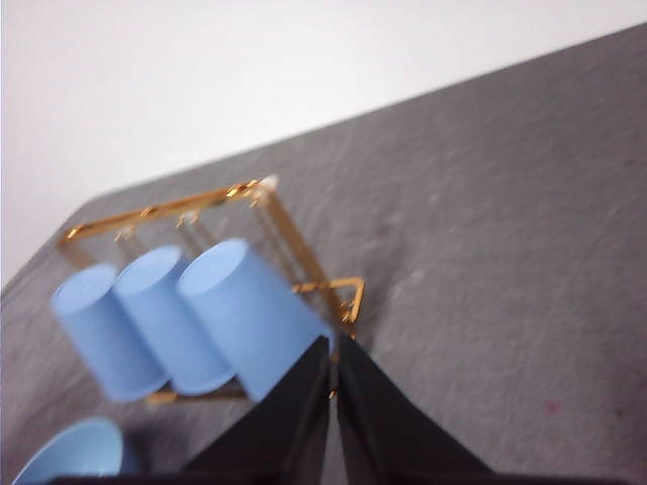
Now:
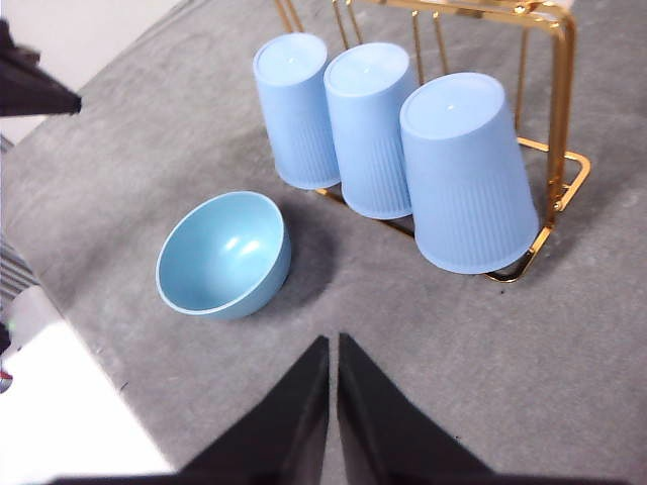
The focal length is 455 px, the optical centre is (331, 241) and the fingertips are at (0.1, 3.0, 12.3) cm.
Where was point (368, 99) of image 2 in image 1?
[154, 287]
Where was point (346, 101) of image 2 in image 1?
[136, 296]
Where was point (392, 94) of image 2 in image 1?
[173, 277]
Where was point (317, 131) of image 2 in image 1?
[130, 338]
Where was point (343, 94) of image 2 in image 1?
[132, 291]
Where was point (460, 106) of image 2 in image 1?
[220, 262]
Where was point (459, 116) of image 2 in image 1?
[221, 268]
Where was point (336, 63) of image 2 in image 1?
[123, 274]
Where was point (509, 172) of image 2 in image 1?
[277, 294]
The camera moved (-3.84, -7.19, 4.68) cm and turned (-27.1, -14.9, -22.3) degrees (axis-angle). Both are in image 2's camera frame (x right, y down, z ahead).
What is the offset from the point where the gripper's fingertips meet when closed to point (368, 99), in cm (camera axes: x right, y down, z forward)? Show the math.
In image 1: (154, 287)
Lens distortion: small
Without the rotation = (154, 287) rotated by (27.1, 14.9, 22.3) degrees = (308, 20)
Parallax in y = 20 - 99 = -79 px
Pixels from centre = 20 - 241 = -221 px
Depth = (focal length * move down - pixels from centre * move ahead) / parallax = (455 * (-7.19) - (-221) * 4.68) / (-79) = (-3271.45 - (-1034.28)) / (-79) = -2237.17 / (-79) = 28.3 cm
Right of the camera = (x - centre x) * depth / focal length = (368 - 331) * 28.3 / 455 = 2.3 cm
Down from the camera = (y - centre y) * depth / focal length = (99 - 241) * 28.3 / 455 = -8.8 cm
Offset = (right, down, depth) - fingertips = (2.3, -8.8, 28.3) - (0.1, 3.0, 12.3) = (2.2, -11.8, 16.0) cm
Would the fingertips close on that exact spot? no
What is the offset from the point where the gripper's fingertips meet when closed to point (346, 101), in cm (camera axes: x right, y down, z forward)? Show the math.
In image 1: (136, 296)
Lens distortion: small
Without the rotation = (136, 296) rotated by (27.1, 14.9, 22.3) degrees = (289, 23)
Parallax in y = 23 - 101 = -78 px
Pixels from centre = 23 - 241 = -218 px
Depth = (focal length * move down - pixels from centre * move ahead) / parallax = (455 * (-7.19) - (-218) * 4.68) / (-78) = (-3271.45 - (-1020.24)) / (-78) = -2251.21 / (-78) = 28.9 cm
Right of the camera = (x - centre x) * depth / focal length = (346 - 331) * 28.9 / 455 = 1.0 cm
Down from the camera = (y - centre y) * depth / focal length = (101 - 241) * 28.9 / 455 = -8.9 cm
Offset = (right, down, depth) - fingertips = (1.0, -8.9, 28.9) - (0.1, 3.0, 12.3) = (0.9, -11.9, 16.6) cm
Would the fingertips close on that exact spot? no
